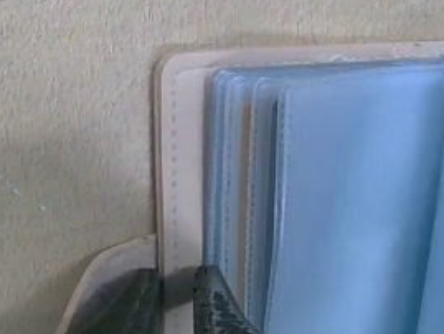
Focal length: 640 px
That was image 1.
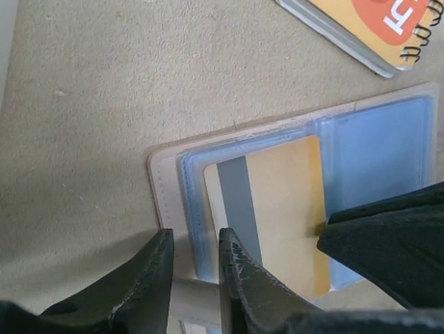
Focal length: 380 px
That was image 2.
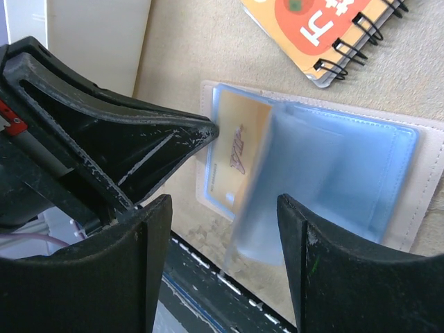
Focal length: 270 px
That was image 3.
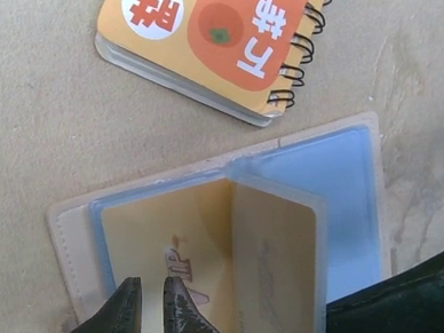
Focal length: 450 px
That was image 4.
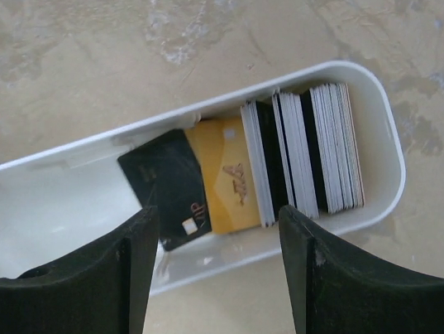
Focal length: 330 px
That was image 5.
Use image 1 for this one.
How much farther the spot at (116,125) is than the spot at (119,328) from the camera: 3cm.
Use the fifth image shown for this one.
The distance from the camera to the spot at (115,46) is 26cm.
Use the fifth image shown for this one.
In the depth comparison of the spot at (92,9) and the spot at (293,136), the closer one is the spot at (293,136).
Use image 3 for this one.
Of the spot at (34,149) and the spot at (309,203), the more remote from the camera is the spot at (309,203).
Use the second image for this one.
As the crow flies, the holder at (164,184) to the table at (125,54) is 5cm.
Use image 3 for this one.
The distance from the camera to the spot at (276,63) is 16cm.
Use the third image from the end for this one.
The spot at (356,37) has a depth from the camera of 12cm.
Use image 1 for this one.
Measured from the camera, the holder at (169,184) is 14cm away.
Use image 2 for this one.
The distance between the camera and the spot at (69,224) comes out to 14cm.
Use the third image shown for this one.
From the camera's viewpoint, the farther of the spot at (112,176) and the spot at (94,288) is the spot at (112,176).
